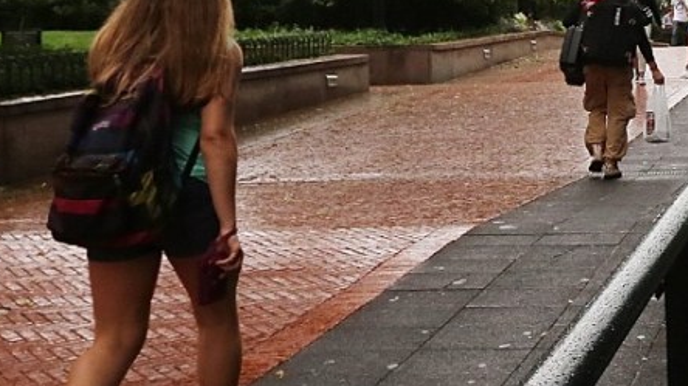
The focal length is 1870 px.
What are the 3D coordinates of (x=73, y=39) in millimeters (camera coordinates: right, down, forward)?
(-5371, -3057, 37122)

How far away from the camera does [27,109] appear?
17.6 metres

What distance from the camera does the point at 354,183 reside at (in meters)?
16.2

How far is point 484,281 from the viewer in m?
9.78

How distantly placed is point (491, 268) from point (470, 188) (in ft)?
16.9

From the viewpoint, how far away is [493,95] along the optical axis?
1144 inches

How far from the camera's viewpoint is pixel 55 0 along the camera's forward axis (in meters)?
49.4

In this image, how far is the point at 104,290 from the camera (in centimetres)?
562

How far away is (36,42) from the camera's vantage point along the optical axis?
91.8 ft

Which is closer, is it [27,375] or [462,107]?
[27,375]

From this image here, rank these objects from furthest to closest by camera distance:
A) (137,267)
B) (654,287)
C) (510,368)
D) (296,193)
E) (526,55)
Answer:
(526,55) > (296,193) > (510,368) > (137,267) > (654,287)

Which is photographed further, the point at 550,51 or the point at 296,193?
the point at 550,51

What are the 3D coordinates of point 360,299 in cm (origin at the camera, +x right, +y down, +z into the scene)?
(8, 54, 942)

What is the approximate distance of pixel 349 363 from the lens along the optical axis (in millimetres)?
7686

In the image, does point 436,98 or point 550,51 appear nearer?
point 436,98

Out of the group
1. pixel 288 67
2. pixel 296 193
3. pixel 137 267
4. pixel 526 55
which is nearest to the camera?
pixel 137 267

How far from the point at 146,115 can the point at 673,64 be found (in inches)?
1278

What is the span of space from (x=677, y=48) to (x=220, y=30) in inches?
1660

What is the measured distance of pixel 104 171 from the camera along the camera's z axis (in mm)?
5388

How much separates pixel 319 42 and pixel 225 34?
2516 cm

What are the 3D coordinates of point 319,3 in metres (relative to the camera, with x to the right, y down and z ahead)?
(-0.52, -4.05, 40.40)

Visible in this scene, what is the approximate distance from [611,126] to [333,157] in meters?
4.62

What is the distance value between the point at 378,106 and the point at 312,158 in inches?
345
